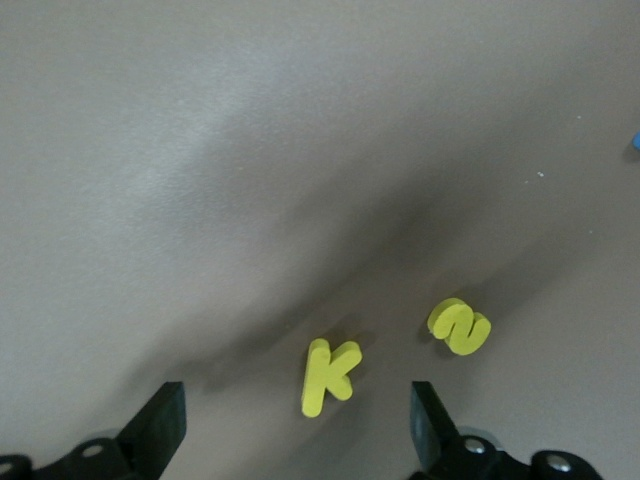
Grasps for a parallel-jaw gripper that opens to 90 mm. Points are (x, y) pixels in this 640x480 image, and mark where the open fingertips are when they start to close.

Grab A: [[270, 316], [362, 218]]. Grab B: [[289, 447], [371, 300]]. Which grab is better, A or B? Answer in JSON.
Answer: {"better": "B", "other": "misses"}

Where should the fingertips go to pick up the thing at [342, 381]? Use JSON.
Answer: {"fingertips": [[279, 371], [377, 382]]}

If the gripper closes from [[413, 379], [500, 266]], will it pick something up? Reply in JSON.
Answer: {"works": true}

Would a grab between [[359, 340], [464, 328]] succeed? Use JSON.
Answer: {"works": false, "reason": "finger_hits_object"}

